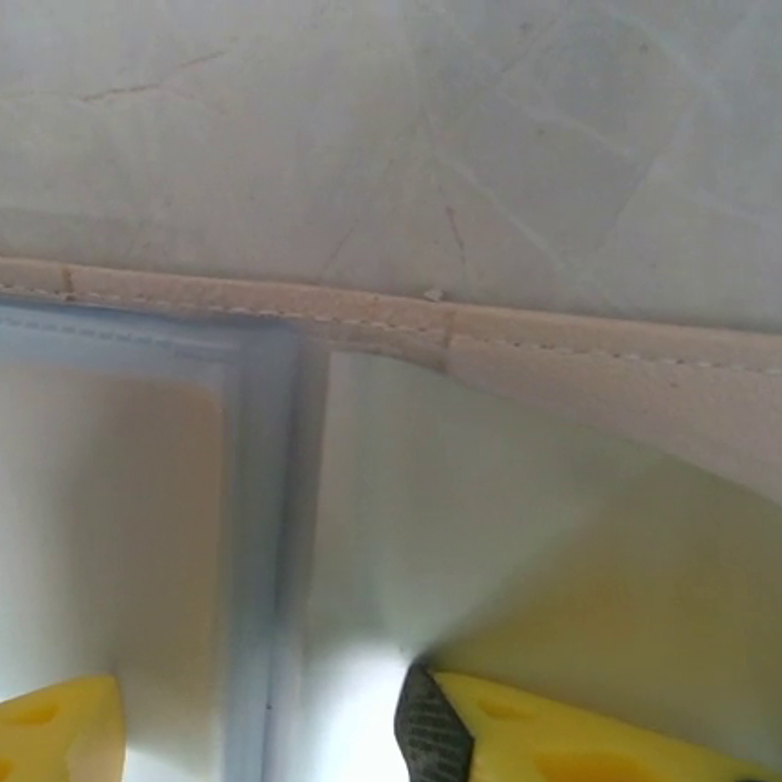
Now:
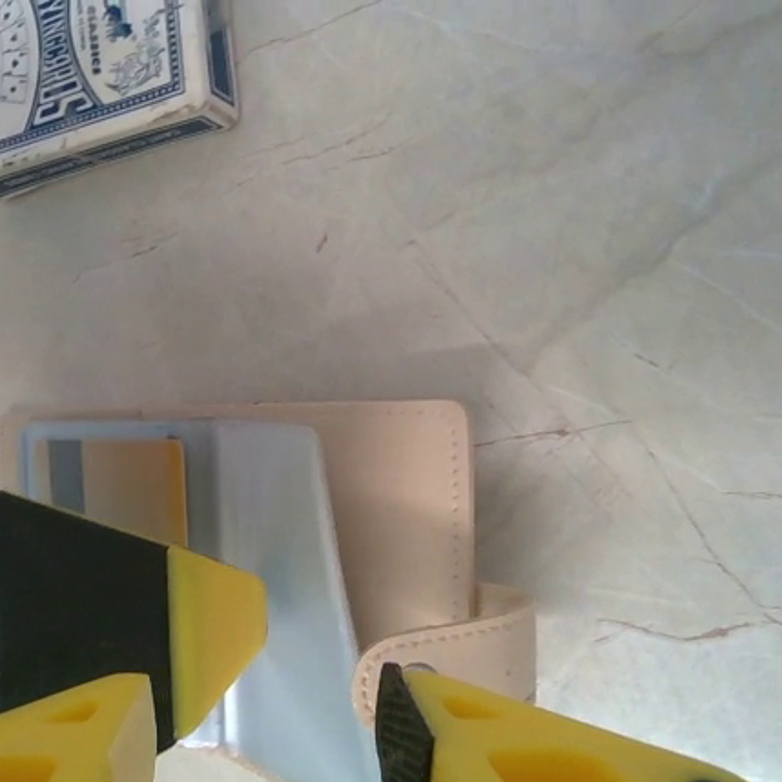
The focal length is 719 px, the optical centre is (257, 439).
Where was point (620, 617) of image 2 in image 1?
out of view
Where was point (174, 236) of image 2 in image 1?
out of view
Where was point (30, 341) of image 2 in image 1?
out of view
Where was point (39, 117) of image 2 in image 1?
out of view
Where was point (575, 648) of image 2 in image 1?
out of view
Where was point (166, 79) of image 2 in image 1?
out of view
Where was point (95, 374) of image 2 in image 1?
out of view
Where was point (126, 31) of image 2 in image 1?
out of view
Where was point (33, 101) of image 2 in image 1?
out of view
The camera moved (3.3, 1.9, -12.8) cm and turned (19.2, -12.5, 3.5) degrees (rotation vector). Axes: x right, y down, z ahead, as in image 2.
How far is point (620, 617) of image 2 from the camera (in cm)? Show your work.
In image 1: out of view, so can't triangulate
Depth by eye ≈ 16.3 cm
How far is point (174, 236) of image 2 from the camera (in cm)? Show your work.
In image 1: out of view, so can't triangulate
Depth by eye ≈ 20.7 cm
